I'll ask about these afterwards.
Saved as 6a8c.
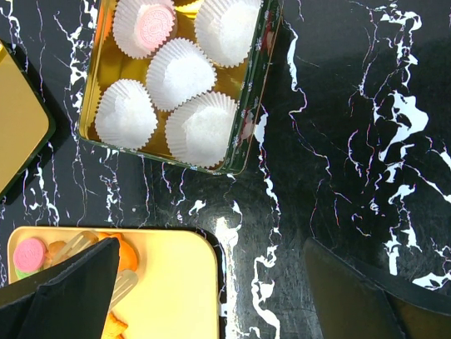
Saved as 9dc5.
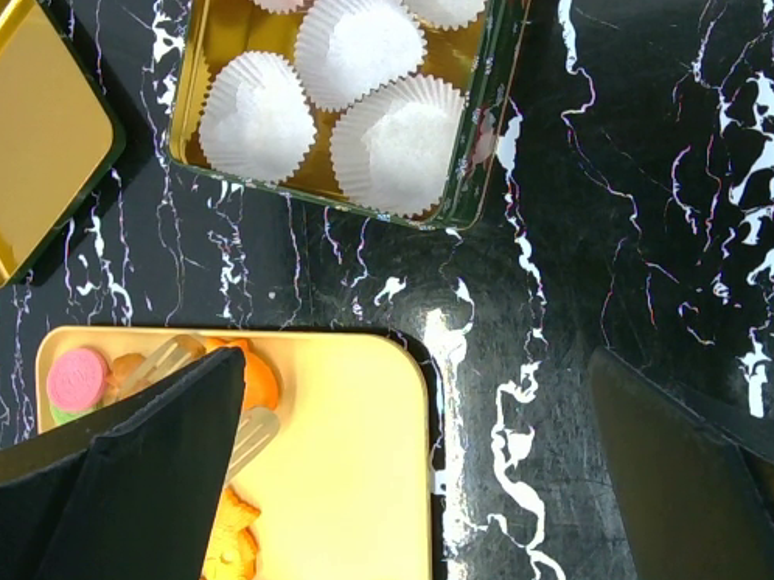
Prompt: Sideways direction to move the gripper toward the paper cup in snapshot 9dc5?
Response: left

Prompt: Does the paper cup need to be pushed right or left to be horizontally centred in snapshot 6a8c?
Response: right

